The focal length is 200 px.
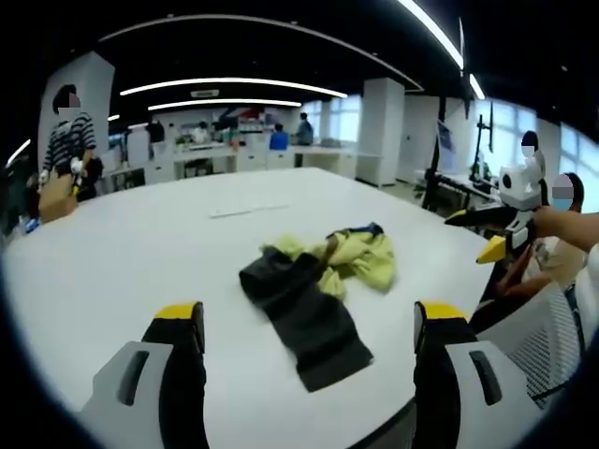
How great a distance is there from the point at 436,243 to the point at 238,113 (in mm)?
6380

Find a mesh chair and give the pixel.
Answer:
(552, 337)

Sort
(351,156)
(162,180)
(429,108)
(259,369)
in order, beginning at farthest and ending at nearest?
(429,108), (351,156), (162,180), (259,369)

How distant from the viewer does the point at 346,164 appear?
123.62 inches

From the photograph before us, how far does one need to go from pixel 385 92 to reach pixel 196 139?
16.635ft

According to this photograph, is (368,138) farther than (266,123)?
No

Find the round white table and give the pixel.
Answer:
(131, 253)

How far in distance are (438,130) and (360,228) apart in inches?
26.56

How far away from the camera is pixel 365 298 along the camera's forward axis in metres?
0.282

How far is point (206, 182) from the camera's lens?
2.854 ft

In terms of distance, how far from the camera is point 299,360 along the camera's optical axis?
0.173m

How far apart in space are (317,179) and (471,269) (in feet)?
2.715

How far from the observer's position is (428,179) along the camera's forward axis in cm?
81.8

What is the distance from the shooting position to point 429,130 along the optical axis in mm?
3666

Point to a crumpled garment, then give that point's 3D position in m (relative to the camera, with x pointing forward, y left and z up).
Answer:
(323, 281), at (0.289, -0.024, -0.091)

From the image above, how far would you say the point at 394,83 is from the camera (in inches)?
135.02

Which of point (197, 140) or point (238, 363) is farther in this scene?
point (197, 140)

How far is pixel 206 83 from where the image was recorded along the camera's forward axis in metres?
4.099

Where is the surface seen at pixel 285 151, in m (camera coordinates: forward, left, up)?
(2.531, 0.282, 0.923)

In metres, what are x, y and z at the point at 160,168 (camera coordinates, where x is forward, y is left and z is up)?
(1.745, 1.658, 0.582)
